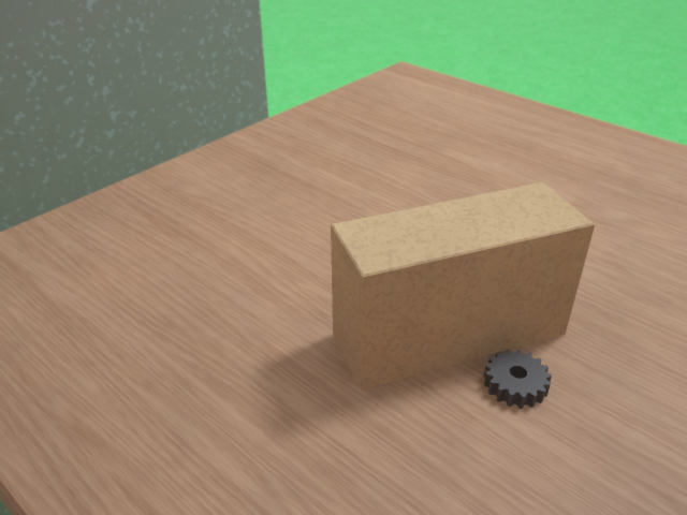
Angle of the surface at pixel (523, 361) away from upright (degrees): 89 degrees
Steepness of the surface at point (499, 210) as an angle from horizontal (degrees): 0 degrees
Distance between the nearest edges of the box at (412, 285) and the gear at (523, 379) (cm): 0.6 centimeters
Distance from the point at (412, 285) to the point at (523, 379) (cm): 7.6 centimeters
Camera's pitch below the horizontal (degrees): 37 degrees
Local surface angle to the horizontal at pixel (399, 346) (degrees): 90 degrees
